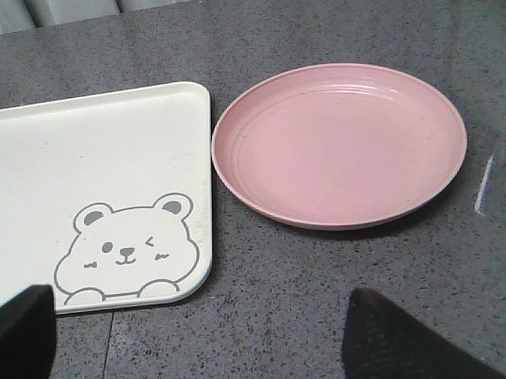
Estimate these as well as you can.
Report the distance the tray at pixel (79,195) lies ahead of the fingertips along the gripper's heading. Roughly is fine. 12 inches
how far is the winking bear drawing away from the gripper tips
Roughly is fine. 10 inches
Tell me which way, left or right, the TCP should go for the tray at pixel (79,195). Left
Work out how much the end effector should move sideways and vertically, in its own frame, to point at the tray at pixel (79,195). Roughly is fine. 4 inches left, 3 inches down
